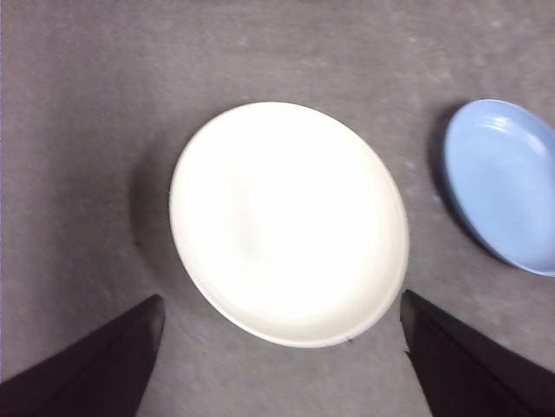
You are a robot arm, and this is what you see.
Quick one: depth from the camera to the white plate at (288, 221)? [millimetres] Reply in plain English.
The distance between the lens and the white plate at (288, 221) is 346 mm.
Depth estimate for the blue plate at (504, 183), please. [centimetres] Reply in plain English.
The blue plate at (504, 183) is at a depth of 45 cm.
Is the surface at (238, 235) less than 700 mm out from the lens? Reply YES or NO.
YES
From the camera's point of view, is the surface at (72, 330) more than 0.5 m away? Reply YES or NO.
NO
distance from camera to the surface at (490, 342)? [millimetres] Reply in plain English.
From where the picture was taken, the surface at (490, 342) is about 89 mm away.
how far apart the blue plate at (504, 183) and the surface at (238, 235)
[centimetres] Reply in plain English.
The 3D distance between the blue plate at (504, 183) and the surface at (238, 235) comes to 32 cm.
